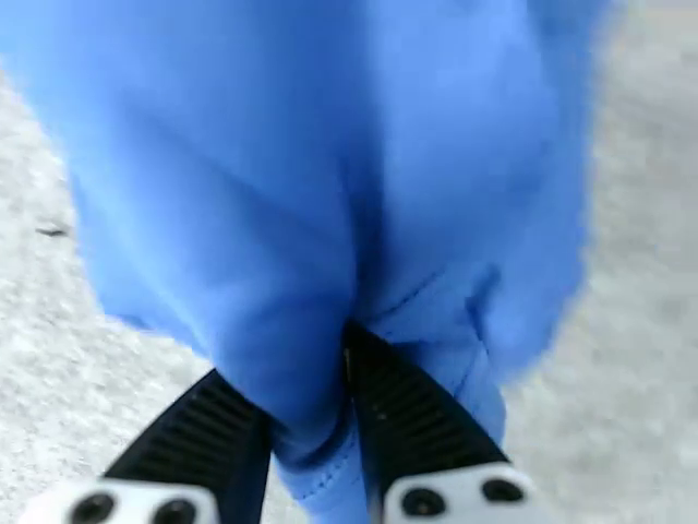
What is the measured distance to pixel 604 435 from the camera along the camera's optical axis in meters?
0.21

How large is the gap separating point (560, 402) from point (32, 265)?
0.19 meters

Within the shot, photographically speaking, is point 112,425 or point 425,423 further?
point 112,425

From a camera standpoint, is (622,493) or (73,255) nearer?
(73,255)

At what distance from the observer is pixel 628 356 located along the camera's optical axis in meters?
0.18

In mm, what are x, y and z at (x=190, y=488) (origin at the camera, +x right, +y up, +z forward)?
(-22, -35, 75)

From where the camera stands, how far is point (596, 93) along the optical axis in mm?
122

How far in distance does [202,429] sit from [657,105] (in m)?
0.13

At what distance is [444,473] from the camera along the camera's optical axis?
0.08m

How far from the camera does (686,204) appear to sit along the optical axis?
143 millimetres

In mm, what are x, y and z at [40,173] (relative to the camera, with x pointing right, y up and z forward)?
(-80, 23, 135)

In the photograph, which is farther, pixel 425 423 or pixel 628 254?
pixel 628 254

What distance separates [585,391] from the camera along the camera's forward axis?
190mm

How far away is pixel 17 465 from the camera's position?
0.717ft

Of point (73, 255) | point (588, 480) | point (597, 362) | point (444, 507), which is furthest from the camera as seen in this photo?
point (588, 480)

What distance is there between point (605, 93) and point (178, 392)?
17.0cm

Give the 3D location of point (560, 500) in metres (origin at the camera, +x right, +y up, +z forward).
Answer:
(0.106, -0.116, 0.237)

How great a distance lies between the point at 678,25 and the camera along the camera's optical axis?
11.4cm

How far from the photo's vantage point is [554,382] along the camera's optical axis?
0.19 m

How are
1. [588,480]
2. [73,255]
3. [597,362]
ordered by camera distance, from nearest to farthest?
[73,255]
[597,362]
[588,480]

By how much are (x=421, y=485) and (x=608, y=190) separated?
0.10 m

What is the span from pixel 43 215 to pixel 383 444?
11.7cm
